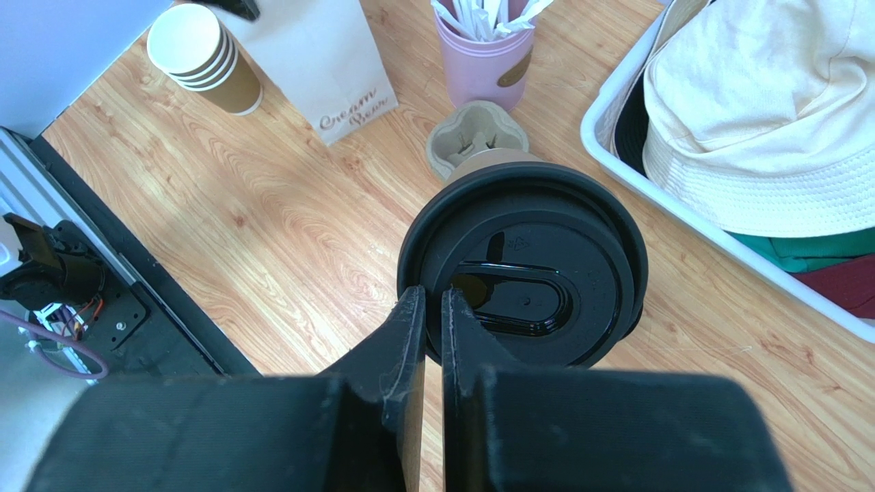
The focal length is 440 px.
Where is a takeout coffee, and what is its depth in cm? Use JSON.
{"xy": [524, 262], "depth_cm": 14.8}
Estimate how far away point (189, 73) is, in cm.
49.9
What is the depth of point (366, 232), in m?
0.568
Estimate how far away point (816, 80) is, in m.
0.343
